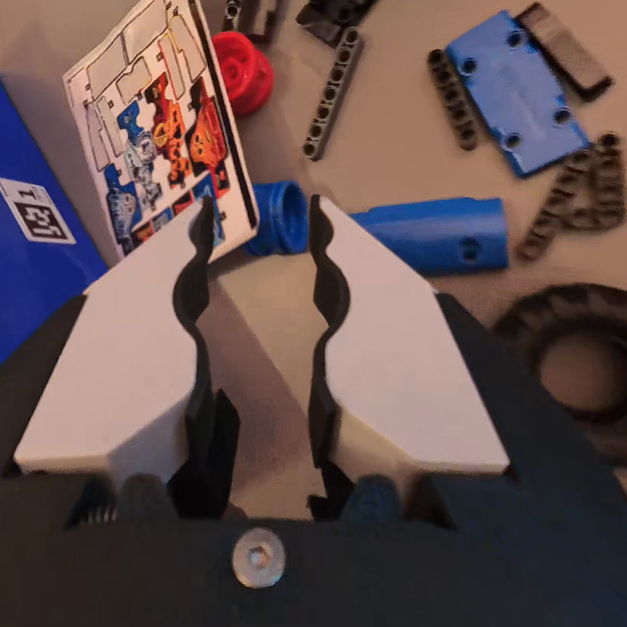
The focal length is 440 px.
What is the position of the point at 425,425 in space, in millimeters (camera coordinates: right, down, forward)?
(16, 16, 73)

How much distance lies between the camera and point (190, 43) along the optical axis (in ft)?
0.58

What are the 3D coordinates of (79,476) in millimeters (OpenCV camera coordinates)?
(-33, 22, 62)

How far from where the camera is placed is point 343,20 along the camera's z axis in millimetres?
169

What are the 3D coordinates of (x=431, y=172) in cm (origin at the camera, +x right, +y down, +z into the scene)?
(4.5, -5.7, 17.4)

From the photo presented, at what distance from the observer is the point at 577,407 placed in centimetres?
17.0

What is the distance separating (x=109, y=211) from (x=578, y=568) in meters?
0.23

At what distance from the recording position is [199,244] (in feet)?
0.37

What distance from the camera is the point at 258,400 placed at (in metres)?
0.21

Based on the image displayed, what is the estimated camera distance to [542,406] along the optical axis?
78 millimetres

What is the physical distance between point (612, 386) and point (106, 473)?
163mm

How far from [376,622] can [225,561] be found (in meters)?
0.02

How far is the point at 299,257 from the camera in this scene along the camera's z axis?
196 mm

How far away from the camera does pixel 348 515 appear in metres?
0.06

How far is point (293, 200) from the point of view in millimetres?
186
